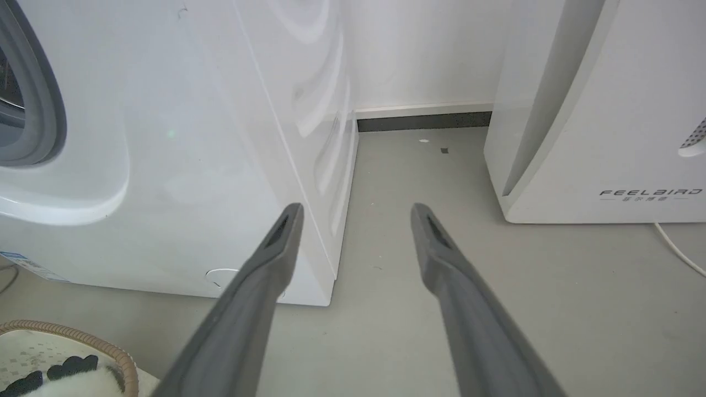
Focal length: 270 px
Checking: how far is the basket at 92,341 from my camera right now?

29.9 cm

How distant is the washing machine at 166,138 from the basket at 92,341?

28.4 cm

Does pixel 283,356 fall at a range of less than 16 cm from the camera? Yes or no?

no

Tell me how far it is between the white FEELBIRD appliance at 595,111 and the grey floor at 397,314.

37.8 cm

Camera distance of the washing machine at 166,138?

20.1 cm

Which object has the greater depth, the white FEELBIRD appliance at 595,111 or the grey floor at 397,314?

the grey floor

